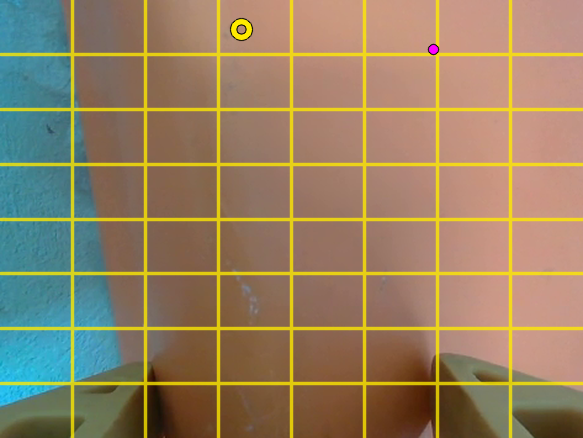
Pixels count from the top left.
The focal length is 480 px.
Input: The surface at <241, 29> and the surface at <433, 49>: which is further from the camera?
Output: surface at <433, 49>
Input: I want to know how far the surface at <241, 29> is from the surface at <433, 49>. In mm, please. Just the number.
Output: 39
